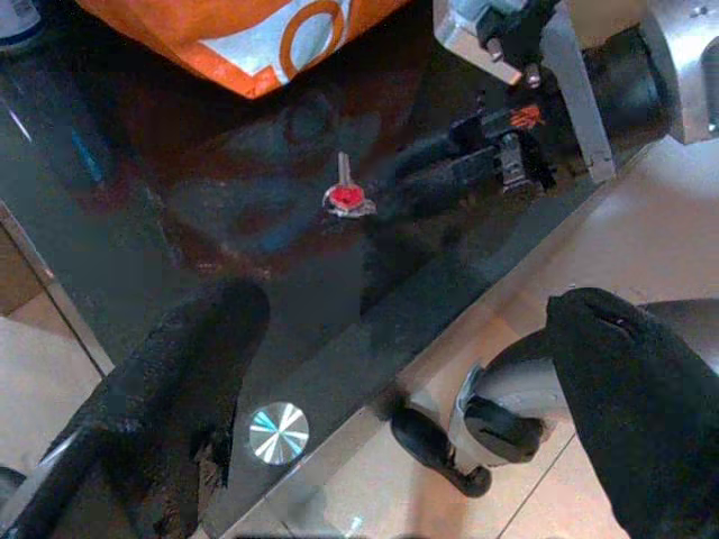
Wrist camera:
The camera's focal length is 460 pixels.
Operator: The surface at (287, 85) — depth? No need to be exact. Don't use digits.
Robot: thirty-four centimetres
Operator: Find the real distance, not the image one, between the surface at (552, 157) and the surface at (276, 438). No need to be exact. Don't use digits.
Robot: eighteen centimetres
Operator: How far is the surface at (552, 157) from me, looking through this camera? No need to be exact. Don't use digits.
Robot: nineteen centimetres
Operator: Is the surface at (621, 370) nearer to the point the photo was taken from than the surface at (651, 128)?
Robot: yes
